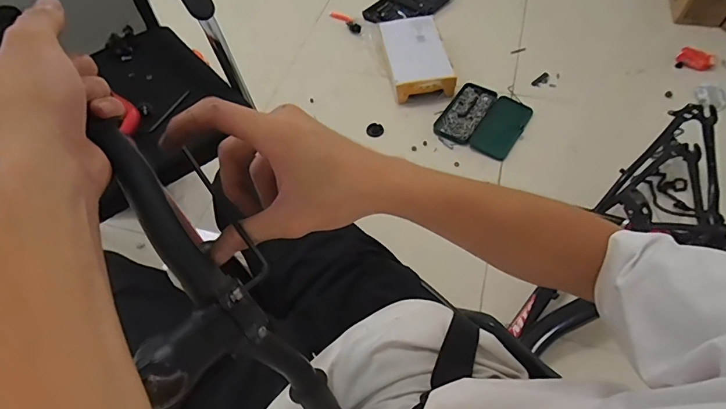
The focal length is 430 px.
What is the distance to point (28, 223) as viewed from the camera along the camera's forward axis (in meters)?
0.199

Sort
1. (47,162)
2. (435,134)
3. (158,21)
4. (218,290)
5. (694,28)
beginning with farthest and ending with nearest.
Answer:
(694,28) → (435,134) → (158,21) → (218,290) → (47,162)

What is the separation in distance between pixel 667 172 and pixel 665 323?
115.1 cm

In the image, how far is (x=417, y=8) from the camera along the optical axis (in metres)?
1.701

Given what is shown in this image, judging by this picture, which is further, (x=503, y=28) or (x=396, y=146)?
(x=503, y=28)

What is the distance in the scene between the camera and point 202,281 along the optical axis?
27.3 centimetres

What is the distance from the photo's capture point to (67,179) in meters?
0.223

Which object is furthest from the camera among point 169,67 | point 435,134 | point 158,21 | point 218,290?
point 435,134

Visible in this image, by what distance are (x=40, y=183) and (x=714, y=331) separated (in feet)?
1.259

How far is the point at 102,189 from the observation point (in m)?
0.251

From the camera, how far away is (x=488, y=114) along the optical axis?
4.525ft

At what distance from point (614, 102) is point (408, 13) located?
2.724 feet

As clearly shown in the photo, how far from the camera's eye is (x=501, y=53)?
162.0 cm

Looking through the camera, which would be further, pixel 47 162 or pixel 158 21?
pixel 158 21

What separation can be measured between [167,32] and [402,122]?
71.2 centimetres

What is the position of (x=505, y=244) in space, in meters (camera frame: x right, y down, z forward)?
(0.112, 0.032, 0.337)

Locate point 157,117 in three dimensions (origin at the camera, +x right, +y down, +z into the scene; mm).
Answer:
(-376, -160, 791)

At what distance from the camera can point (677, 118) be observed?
1.134 metres

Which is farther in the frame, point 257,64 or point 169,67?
point 257,64

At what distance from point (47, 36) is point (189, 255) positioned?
0.143 m

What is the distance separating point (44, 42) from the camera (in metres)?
0.233

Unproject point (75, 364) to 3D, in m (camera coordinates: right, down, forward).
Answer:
(-0.126, 0.070, 0.188)

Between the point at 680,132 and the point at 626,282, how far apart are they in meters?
1.199
